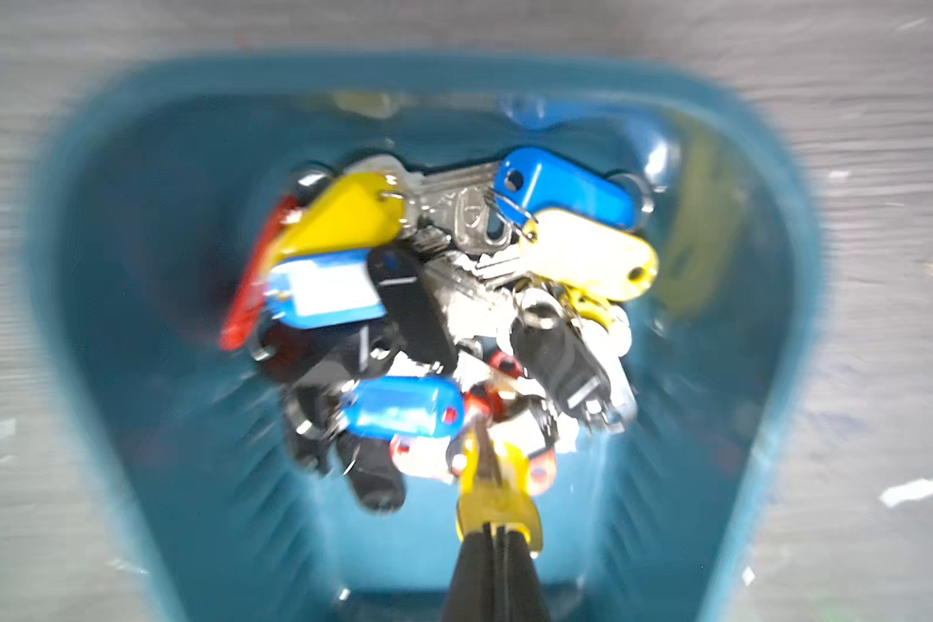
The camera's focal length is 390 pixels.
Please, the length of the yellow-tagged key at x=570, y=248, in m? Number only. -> 0.047
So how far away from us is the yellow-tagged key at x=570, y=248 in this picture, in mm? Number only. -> 124
